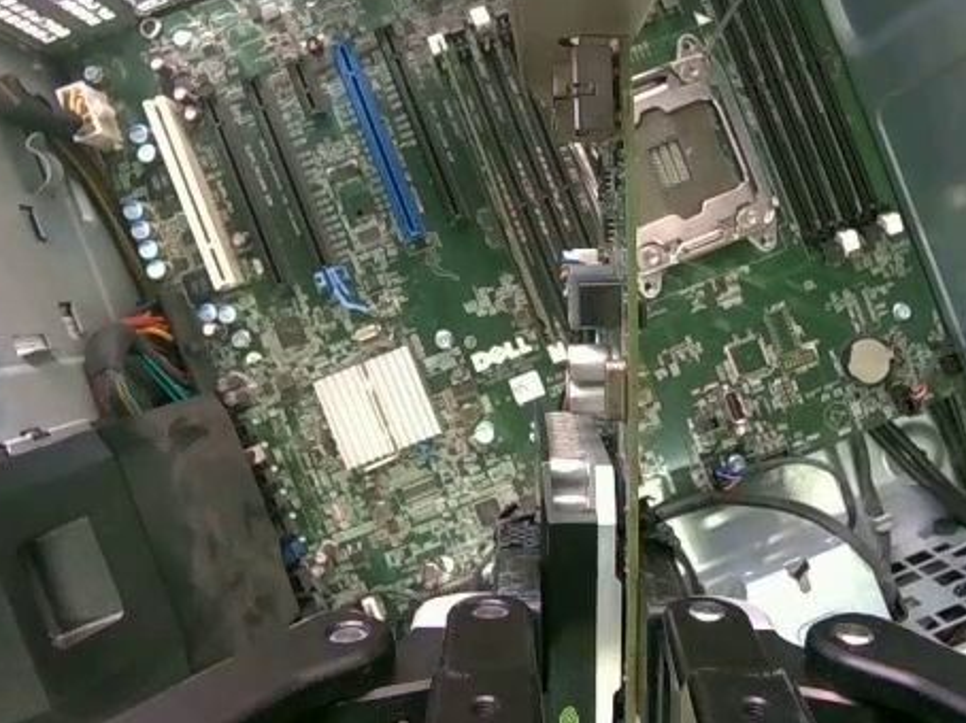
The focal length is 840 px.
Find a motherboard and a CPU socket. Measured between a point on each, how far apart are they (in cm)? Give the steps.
Motherboard: pixel (354, 188), depth ≈ 36.8 cm
CPU socket: pixel (703, 177), depth ≈ 37.1 cm
Offset across the image ≈ 15.4 cm
Depth offset = 37.1 − 36.8 = 0.3 cm
Total distance = √(offset across the image² + depth offset²) = √(15.4² + 0.3²) = 15.4 cm
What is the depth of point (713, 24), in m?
0.373
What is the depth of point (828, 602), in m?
0.293
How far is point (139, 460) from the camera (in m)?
0.263
